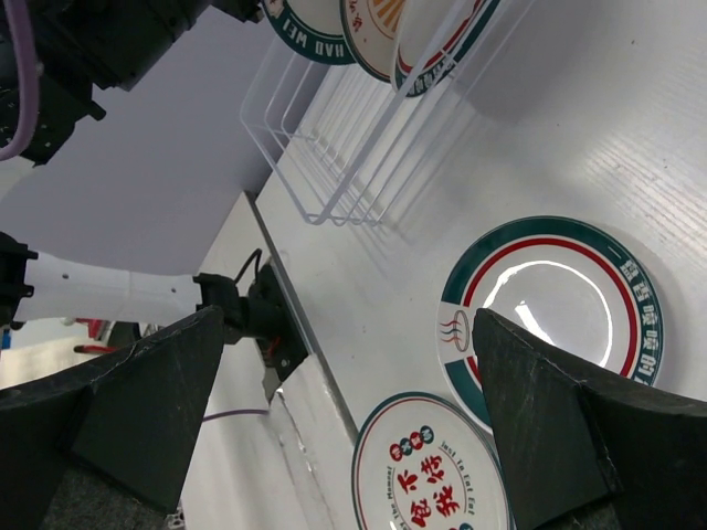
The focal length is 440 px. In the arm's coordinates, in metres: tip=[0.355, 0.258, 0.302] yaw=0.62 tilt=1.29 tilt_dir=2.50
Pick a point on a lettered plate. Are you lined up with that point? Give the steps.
Lettered plate: pixel (307, 24)
Spot straight below the gripper: (619, 355)
Gap right in the picture ≈ -0.182 m
Gap up in the picture ≈ 0.323 m
Picture right, in the arm's axes = (cos(yaw), sin(yaw)) = (cos(0.62), sin(0.62)) = (0.814, 0.581)
Picture up, in the arm's axes = (-sin(yaw), cos(yaw)) = (-0.581, 0.814)
Move = gap right × picture right + gap up × picture up = -0.182 × (0.814, 0.581) + 0.323 × (-0.581, 0.814) = (-0.336, 0.157) m
Target = tip + move = (0.355, 0.258) + (-0.336, 0.157) = (0.019, 0.415) m
Length of the move = √((-0.336)² + 0.157²) = 0.371 m
Lined up (within 0.02 m)? 0.371 ≥ 0.02, so no
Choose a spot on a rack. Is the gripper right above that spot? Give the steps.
Rack: pixel (339, 190)
Spot straight below the gripper: (619, 355)
Gap right in the picture ≈ -0.208 m
Gap up in the picture ≈ 0.173 m
Picture right, in the arm's axes = (cos(yaw), sin(yaw)) = (cos(0.62), sin(0.62)) = (0.814, 0.581)
Picture up, in the arm's axes = (-sin(yaw), cos(yaw)) = (-0.581, 0.814)
Move = gap right × picture right + gap up × picture up = -0.208 × (0.814, 0.581) + 0.173 × (-0.581, 0.814) = (-0.270, 0.020) m
Target = tip + move = (0.355, 0.258) + (-0.270, 0.020) = (0.085, 0.278) m
Length of the move = √((-0.270)² + 0.020²) = 0.271 m
Lined up (within 0.02 m)? 0.271 ≥ 0.02, so no
